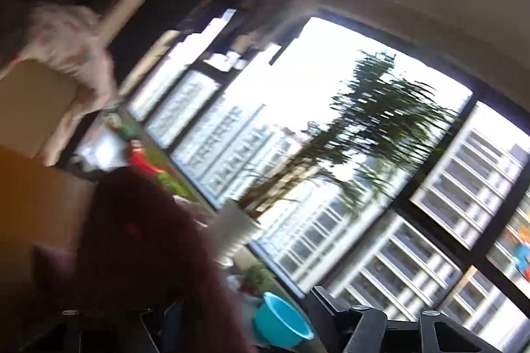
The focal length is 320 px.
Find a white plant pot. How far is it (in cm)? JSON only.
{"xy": [231, 229], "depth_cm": 202.4}
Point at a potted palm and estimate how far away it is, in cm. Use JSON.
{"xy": [389, 122], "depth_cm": 190.8}
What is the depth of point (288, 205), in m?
2.246
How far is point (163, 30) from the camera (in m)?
1.207
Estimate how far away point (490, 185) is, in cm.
168.3
